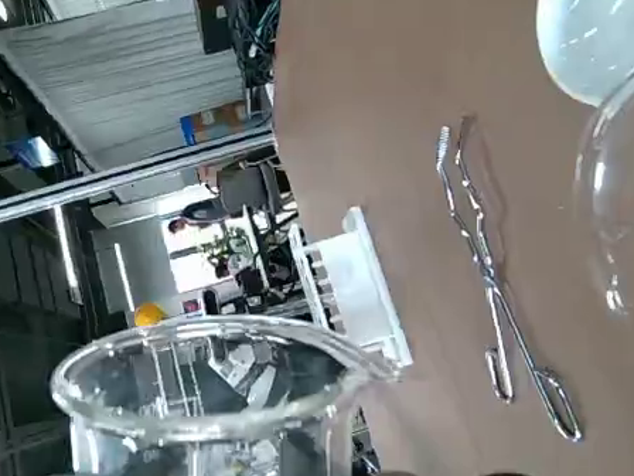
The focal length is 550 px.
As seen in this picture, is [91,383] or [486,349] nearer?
[91,383]

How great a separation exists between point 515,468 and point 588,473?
0.403 ft

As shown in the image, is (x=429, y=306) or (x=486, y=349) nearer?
(x=486, y=349)

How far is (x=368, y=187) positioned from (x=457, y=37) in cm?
31.6

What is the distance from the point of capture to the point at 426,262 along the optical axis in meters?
0.566

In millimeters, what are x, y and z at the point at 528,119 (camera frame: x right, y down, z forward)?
(123, -69, 332)

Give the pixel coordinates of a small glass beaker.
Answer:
(218, 439)

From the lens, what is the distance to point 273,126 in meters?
1.279

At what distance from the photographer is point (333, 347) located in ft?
0.407

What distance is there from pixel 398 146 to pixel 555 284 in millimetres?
241

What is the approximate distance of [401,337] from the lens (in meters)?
0.722

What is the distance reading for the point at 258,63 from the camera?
107.6 cm

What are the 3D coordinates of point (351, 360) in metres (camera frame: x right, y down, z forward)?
(0.007, 0.026, 0.117)

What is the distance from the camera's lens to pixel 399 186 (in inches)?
22.86

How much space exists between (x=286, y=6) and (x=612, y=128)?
2.551 ft

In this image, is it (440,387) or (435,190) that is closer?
(435,190)

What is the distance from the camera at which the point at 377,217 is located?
69.2cm

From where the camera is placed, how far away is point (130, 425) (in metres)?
0.092
